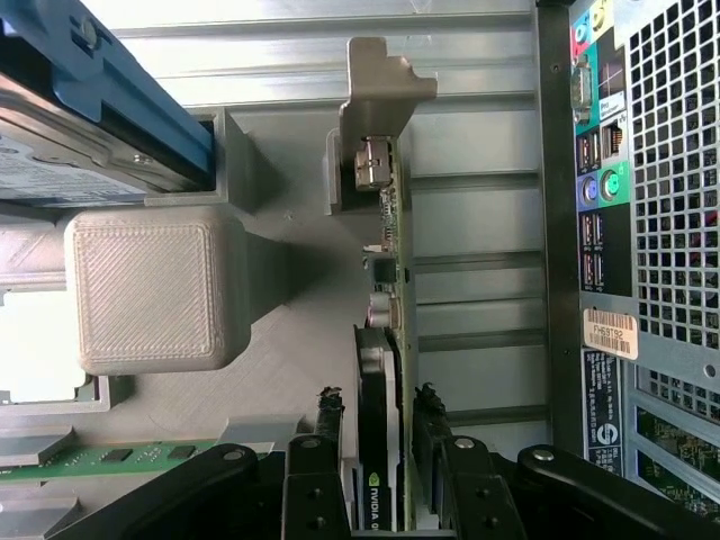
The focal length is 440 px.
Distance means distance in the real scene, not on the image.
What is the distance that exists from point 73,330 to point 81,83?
0.050m

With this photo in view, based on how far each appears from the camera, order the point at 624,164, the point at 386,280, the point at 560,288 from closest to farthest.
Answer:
the point at 386,280, the point at 624,164, the point at 560,288

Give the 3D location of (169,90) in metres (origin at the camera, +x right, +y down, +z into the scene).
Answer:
(-0.093, -0.091, 0.216)

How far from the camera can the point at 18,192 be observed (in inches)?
6.51

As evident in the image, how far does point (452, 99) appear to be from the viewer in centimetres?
22.0

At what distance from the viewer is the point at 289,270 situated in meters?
0.215

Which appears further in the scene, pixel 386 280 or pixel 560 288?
pixel 560 288

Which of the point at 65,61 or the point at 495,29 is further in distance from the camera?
the point at 495,29

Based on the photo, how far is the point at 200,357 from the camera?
0.075m

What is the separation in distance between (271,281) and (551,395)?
144 millimetres

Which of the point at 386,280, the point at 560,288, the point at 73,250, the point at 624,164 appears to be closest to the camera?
the point at 73,250

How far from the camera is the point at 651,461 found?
0.192 metres

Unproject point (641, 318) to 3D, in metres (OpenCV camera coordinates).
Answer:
(0.106, 0.016, 0.165)

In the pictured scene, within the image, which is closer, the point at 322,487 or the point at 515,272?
the point at 322,487

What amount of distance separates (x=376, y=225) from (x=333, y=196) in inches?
1.58

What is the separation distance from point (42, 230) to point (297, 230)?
0.121 m

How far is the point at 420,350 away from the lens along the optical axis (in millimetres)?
223

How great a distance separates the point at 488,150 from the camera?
0.724ft

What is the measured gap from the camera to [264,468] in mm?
101

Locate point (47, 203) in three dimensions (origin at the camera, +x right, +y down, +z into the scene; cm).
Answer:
(-13.3, -3.1, 18.8)

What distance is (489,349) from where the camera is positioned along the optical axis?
224 mm

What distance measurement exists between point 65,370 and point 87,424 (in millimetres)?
34

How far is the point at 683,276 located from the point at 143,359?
0.161 meters
